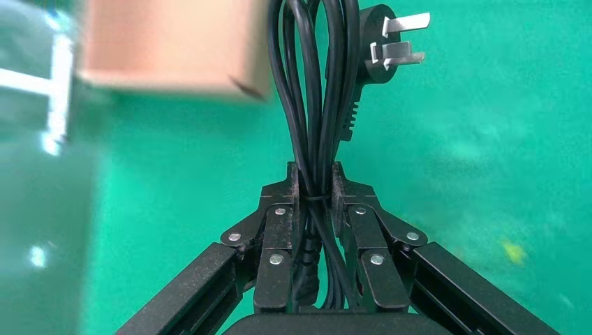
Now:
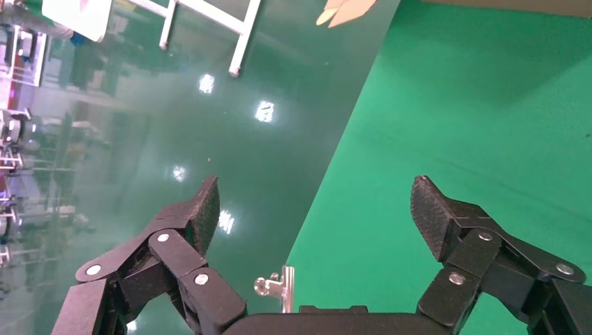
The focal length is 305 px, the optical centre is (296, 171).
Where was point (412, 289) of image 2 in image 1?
out of view
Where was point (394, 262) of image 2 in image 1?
out of view
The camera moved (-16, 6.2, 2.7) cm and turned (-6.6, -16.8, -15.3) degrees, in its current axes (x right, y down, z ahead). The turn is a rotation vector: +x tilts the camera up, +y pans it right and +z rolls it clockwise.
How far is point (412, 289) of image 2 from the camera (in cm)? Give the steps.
In image 1: out of view, so can't triangulate
Estimated depth: about 32.6 cm
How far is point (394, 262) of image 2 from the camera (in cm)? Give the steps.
In image 1: out of view, so can't triangulate
Estimated depth: about 34.0 cm
